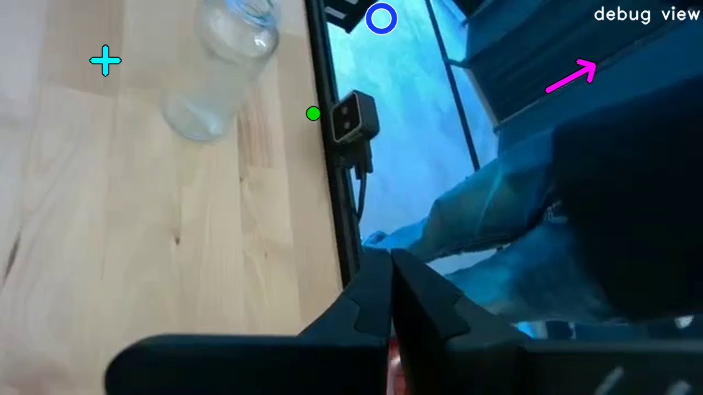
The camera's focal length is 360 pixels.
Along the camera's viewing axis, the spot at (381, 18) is 7.3 feet out.
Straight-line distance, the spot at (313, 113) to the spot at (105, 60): 0.6 feet.
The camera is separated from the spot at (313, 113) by 1.3 feet.
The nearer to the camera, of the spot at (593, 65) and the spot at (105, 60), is the spot at (105, 60).
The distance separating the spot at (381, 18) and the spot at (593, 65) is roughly 4.2 feet.
